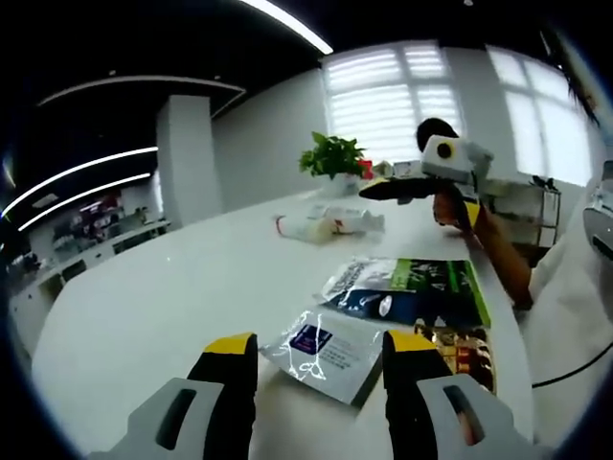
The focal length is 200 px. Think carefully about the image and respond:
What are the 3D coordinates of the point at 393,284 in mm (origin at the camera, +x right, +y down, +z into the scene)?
(77, 42, 192)

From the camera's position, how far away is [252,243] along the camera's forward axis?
41.5 centimetres

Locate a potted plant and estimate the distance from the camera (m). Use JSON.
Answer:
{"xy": [334, 155], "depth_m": 0.991}

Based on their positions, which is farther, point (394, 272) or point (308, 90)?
point (308, 90)

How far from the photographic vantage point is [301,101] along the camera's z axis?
2382 millimetres

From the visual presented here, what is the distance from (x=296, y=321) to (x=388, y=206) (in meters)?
0.57

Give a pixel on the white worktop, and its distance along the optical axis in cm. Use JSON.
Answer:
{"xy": [172, 287], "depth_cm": 24.7}

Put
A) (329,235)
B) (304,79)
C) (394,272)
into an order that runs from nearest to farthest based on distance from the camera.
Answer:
(394,272), (329,235), (304,79)

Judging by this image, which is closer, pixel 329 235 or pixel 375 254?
pixel 375 254

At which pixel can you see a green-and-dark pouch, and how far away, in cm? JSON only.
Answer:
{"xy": [412, 292], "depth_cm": 17.2}

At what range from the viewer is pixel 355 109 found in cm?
215.9

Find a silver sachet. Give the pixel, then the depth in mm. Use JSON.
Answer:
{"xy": [325, 350], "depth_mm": 115}

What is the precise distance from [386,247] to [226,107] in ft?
13.72

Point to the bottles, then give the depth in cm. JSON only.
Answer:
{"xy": [330, 224], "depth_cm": 35.8}

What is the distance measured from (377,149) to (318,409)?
257.0 centimetres

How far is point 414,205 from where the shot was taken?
588 mm

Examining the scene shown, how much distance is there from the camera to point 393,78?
1779mm

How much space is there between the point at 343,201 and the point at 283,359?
78.7 centimetres

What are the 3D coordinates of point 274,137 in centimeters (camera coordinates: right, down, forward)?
(-64.0, -158.4, 273.6)

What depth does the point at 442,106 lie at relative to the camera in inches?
64.95

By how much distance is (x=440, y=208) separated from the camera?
10.80 inches

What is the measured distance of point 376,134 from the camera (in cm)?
216.1
